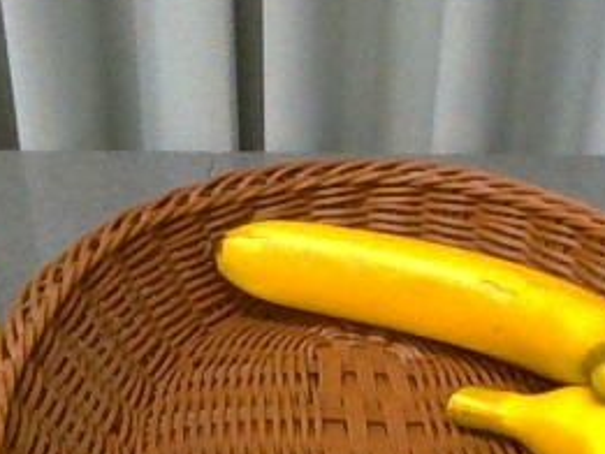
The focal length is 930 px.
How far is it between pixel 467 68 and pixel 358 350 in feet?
1.016

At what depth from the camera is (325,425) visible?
0.342 meters

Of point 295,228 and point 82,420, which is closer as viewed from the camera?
point 82,420

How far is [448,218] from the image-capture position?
417 mm

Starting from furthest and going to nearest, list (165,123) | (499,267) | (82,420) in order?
(165,123) → (499,267) → (82,420)

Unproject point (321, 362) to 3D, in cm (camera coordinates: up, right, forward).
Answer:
(-5.6, 0.8, 37.9)

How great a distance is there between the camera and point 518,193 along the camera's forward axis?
0.405m

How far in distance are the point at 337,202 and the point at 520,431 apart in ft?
0.472

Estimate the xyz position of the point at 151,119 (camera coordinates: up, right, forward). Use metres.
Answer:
(0.075, -0.106, 0.656)

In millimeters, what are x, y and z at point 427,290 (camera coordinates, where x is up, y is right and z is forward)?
(-26, 50, 372)

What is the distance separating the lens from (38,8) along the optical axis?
600 millimetres

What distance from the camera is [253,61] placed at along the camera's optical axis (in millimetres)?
644

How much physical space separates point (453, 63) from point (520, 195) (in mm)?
252

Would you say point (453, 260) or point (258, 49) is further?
point (258, 49)

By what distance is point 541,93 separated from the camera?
665 millimetres

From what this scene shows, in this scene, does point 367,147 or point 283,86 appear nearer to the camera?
point 283,86

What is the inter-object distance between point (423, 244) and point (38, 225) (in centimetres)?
24.3

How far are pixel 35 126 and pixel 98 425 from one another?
364mm

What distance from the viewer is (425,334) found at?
0.379m

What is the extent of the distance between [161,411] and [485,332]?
12.9cm

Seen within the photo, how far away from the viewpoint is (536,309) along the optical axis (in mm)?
350

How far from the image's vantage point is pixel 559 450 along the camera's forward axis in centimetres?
30.7

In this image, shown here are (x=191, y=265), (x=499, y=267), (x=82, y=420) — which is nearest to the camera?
(x=82, y=420)
